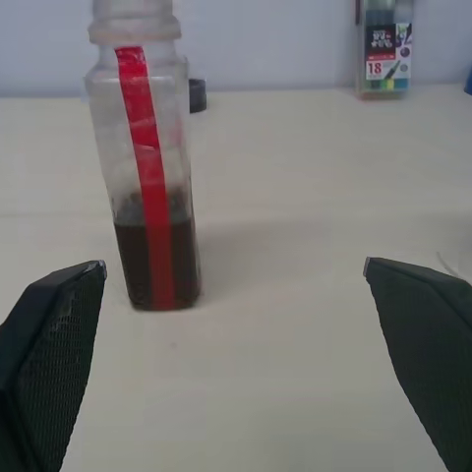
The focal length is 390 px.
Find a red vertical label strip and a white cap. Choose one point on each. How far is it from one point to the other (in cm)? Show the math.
Red vertical label strip: at (133, 66), depth ≈ 16.6 cm
White cap: at (124, 22), depth ≈ 16.2 cm
Offset across the image ≈ 1.8 cm
Depth offset = 16.6 - 16.2 = 0.4 cm
Straight-line distance = √(offset across the image² + depth offset²) = √(1.8² + 0.4²) = 1.8 cm
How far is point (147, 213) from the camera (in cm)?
19.9
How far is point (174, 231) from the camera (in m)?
0.21
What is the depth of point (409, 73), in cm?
54.4
